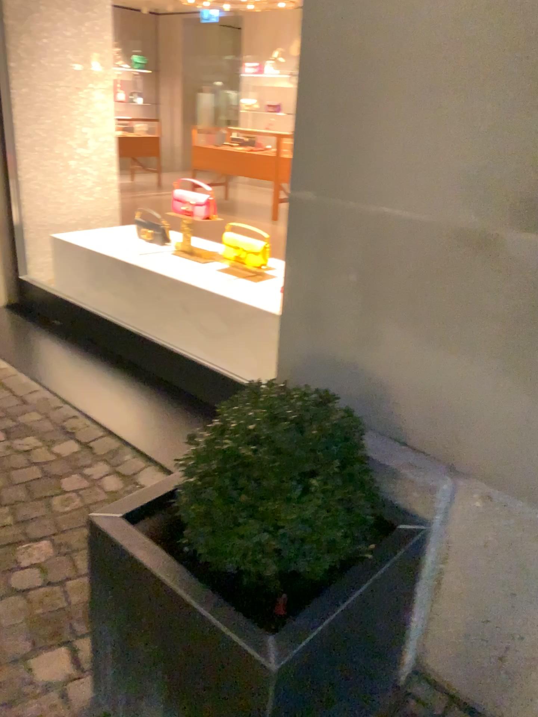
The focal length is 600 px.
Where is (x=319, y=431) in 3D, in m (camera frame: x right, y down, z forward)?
(0.10, 0.15, 1.10)

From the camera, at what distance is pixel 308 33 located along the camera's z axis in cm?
127

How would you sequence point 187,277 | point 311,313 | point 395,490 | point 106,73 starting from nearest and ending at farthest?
point 395,490 < point 311,313 < point 187,277 < point 106,73

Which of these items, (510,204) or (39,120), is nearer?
(510,204)

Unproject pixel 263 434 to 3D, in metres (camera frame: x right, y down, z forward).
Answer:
(-0.01, 0.15, 1.10)

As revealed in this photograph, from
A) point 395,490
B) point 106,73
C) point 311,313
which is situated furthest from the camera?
point 106,73

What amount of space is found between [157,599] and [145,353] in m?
1.89

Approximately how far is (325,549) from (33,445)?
1573 millimetres

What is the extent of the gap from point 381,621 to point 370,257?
77cm

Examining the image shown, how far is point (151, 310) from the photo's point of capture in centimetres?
303

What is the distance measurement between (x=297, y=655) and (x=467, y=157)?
3.03 feet

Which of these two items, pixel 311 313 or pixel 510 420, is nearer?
pixel 510 420

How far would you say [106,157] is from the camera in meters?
3.92

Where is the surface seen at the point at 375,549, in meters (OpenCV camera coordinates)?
(0.21, 0.39, 1.16)

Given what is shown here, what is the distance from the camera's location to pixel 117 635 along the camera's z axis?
1200mm

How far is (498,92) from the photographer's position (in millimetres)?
1055

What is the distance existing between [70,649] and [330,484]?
87cm

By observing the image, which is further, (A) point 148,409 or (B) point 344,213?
(A) point 148,409

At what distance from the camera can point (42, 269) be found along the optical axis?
375 centimetres

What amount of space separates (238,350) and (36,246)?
178 cm

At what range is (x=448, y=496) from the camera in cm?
130

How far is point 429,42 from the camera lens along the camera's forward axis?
1111mm

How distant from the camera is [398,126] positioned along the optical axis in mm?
1193
